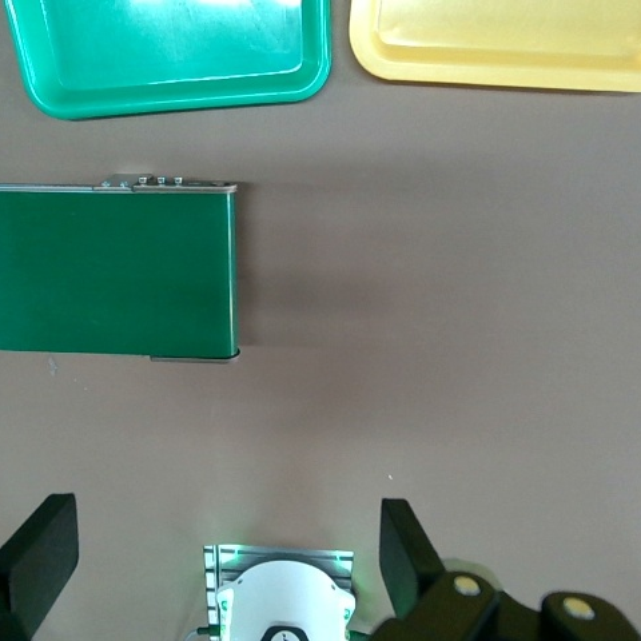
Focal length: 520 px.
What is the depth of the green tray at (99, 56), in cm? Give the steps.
True size ≈ 25.1 cm
Edge pixels: (19, 59), (329, 59)
Size in the image = 329 - 19 = 310 px
Depth = focal length × true size / size in the image = 520 × 25.1 / 310 = 42.1 cm
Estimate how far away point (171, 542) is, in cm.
68.5
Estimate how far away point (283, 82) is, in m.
0.423
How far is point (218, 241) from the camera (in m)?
0.428
